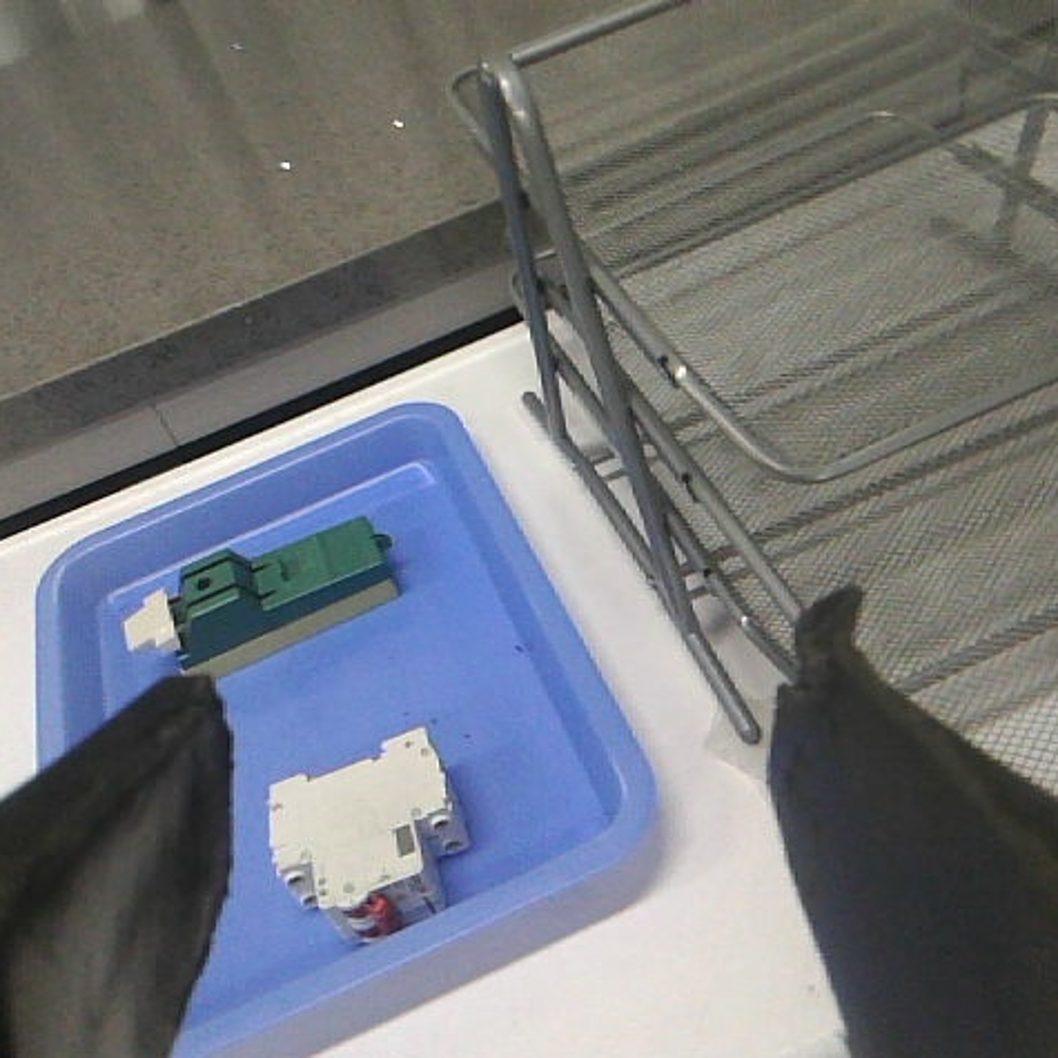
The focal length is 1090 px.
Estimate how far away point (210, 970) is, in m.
0.451
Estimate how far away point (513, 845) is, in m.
0.460
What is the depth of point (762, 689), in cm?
48.7
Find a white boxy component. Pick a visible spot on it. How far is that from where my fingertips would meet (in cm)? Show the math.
Where the fingertips would meet: at (492, 802), depth ~ 11.6 cm
White boxy component: at (364, 829), depth ~ 44.1 cm
Ahead = object depth - fingertip depth = 44.1 - 11.6 = 32.5 cm
Right of the fingertips ~ -5.2 cm
Down from the fingertips ~ 10.3 cm
Total distance = sqrt(ahead**2 + right**2 + down**2) = sqrt(32.5**2 + (-5.2)**2 + 10.3**2) = 34.5 cm
